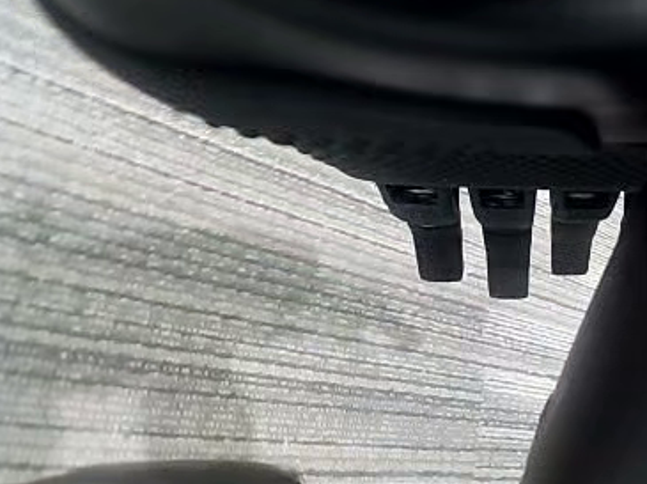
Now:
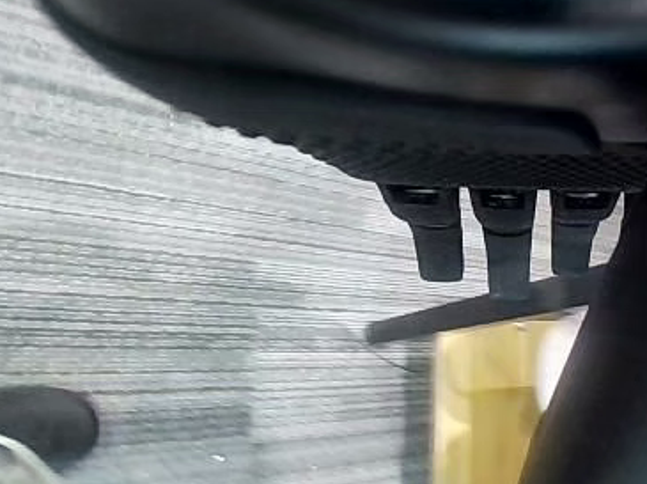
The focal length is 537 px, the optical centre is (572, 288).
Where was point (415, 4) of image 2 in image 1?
on the gripper
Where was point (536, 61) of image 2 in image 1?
on the gripper
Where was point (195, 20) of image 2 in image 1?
on the gripper
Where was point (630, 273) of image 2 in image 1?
on the gripper
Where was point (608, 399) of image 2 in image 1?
on the gripper
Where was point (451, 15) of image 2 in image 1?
on the gripper
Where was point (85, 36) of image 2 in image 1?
on the gripper
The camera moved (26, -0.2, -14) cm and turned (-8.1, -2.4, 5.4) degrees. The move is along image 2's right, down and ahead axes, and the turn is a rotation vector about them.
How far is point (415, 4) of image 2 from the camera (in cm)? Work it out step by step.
In image 1: it moves with the camera, so can't triangulate
Estimated depth ≈ 4.7 cm
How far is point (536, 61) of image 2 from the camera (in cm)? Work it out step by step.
In image 1: it moves with the camera, so can't triangulate
Estimated depth ≈ 5.1 cm
